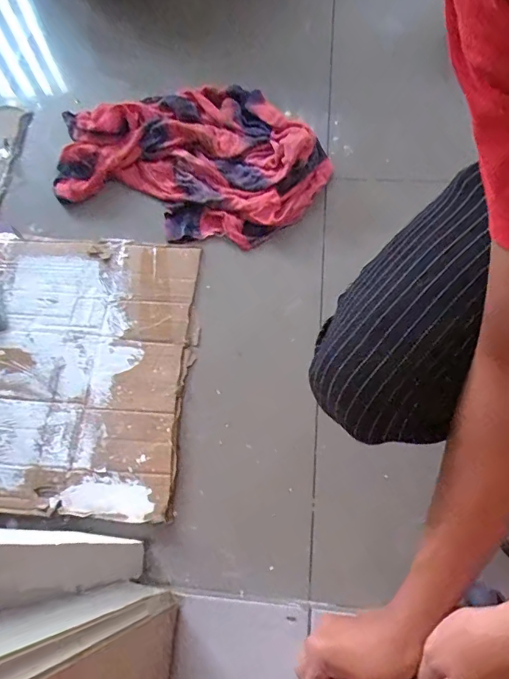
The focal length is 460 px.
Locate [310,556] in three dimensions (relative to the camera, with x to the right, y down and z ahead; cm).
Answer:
(6.4, 24.8, 52.9)

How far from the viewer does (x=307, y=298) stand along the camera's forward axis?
658 mm

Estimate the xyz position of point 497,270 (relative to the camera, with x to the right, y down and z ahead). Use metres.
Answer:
(0.154, -0.044, 0.294)

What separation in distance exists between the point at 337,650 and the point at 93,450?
1.149ft

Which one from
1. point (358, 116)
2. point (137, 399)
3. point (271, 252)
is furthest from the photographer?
point (358, 116)

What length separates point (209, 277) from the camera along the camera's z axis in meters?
0.670

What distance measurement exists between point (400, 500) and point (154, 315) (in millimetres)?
397

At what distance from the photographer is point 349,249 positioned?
767 millimetres

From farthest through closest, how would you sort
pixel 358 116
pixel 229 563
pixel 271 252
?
pixel 358 116, pixel 271 252, pixel 229 563

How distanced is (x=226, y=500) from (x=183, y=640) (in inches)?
5.88

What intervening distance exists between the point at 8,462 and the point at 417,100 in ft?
3.219

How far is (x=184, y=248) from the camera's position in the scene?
693 mm

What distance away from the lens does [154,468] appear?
0.562 meters

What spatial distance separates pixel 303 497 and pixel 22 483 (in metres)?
0.337

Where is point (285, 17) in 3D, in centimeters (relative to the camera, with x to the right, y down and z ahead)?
(5.8, -59.8, 86.4)

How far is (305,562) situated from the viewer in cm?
52.6

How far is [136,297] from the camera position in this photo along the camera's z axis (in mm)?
663

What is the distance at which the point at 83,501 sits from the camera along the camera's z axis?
55.1 centimetres

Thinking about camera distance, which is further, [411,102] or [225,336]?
[411,102]

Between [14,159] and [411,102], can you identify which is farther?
[411,102]

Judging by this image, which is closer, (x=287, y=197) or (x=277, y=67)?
(x=287, y=197)

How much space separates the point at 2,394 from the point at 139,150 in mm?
427

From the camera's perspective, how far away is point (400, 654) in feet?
1.191
